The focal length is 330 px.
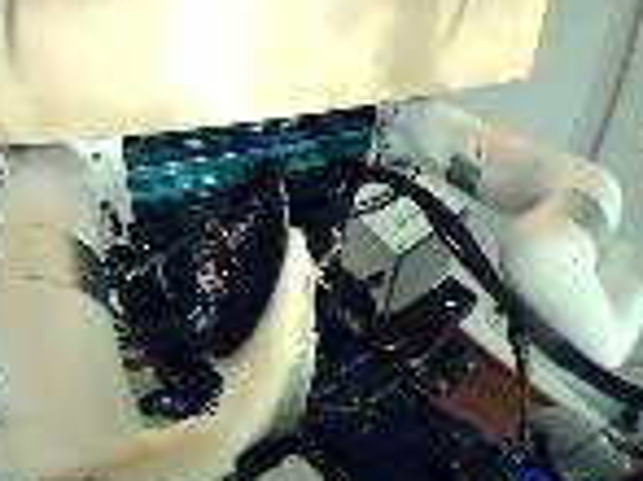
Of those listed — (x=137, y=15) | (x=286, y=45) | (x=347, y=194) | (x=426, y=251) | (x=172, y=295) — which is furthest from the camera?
(x=426, y=251)

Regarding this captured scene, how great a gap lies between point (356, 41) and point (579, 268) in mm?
298

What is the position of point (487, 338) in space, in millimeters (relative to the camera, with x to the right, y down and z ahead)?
(708, 505, 1508)

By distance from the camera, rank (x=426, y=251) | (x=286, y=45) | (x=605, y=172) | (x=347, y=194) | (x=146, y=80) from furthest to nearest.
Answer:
(x=426, y=251), (x=347, y=194), (x=605, y=172), (x=286, y=45), (x=146, y=80)

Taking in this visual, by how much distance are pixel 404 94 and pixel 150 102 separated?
0.965 ft

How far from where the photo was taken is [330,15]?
9.83 inches

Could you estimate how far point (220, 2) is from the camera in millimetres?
195

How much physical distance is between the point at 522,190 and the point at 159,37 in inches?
15.20

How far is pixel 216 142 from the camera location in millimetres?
341

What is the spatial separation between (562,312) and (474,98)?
1.10 m

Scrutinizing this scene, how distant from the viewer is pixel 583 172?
0.30 metres

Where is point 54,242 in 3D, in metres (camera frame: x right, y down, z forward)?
(-0.159, 0.021, 0.183)

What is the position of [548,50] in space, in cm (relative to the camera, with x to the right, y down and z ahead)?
(76.3, -52.3, 82.3)

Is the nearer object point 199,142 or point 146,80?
point 146,80

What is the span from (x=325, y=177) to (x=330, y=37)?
0.747 feet

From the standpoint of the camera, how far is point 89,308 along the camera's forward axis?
183mm

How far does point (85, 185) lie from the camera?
248mm

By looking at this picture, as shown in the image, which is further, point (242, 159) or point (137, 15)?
point (242, 159)

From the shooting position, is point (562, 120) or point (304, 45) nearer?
point (304, 45)

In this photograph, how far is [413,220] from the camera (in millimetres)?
1274

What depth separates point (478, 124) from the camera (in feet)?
1.26

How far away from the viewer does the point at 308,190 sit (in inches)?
18.56

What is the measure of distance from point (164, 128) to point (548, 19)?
45.41 inches
